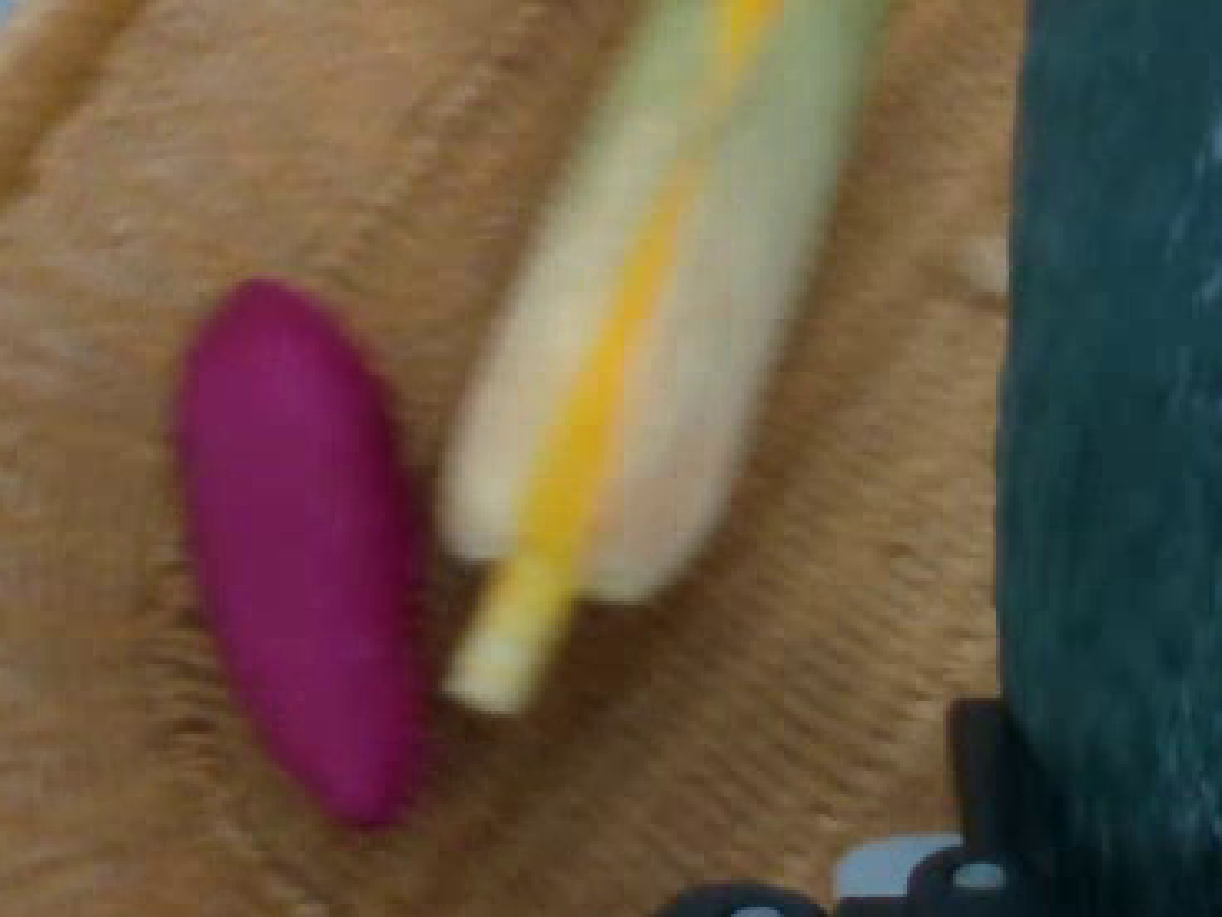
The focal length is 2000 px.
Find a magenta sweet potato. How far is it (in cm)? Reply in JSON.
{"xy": [303, 546], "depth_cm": 39.5}
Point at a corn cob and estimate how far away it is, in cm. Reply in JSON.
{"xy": [655, 284], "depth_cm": 37.5}
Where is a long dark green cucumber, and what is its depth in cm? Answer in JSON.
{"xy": [1207, 387], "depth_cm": 16.2}
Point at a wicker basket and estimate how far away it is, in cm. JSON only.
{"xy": [74, 852], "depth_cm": 41.3}
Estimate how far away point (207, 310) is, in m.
0.440
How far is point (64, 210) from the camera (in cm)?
41.5
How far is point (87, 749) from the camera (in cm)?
42.3
